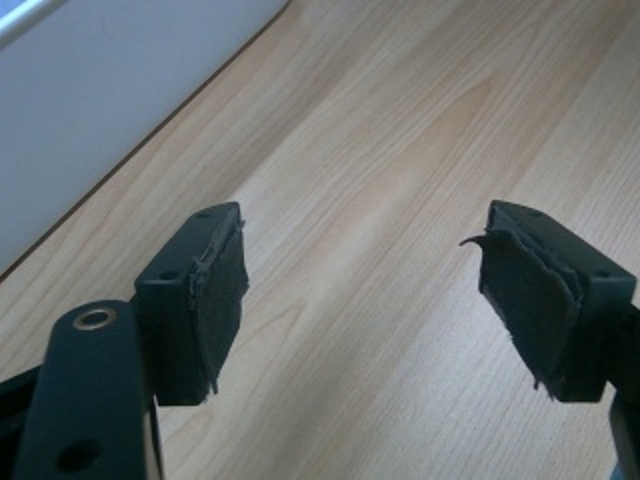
**Question:** Depth order question: does the spot at pixel column 73, row 291 come after the spot at pixel column 381, row 49 going away from the camera?
**Answer:** Nope

**Question:** please estimate depth for the spot at pixel column 471, row 151
[centimetres] A rough figure will do.
**Answer:** 20 centimeters

**Question:** What's the camera's distance to the spot at pixel column 37, row 309? [centimetres] A rough figure will do.
**Answer:** 16 centimeters

**Question:** I'm trying to figure out if the spot at pixel column 385, row 95 or the spot at pixel column 587, row 345 is closer to the camera. Which?
**Answer:** The spot at pixel column 587, row 345

**Question:** i need the depth for the spot at pixel column 603, row 171
[centimetres] A rough figure will do.
**Answer:** 20 centimeters

